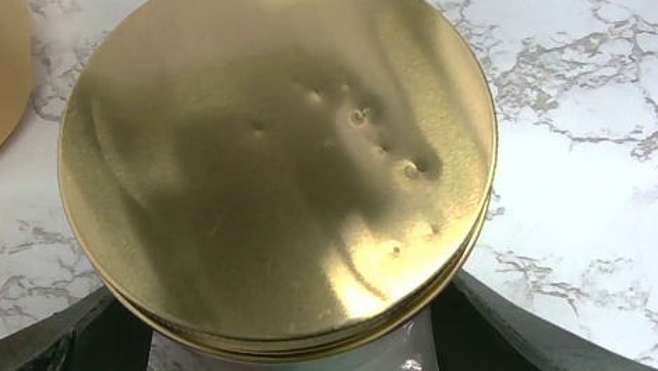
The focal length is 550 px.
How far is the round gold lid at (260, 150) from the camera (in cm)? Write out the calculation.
Physical span ≈ 7.9 cm
Edges: (60, 150), (495, 150)
Span in the image = 495 − 60 = 435 px
Distance from the camera = focal length × physical span ÷ span in the image = 550 × 7.9 ÷ 435 = 10.0 cm
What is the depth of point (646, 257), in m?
0.152
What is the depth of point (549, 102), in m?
0.175
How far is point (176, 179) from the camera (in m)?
0.098
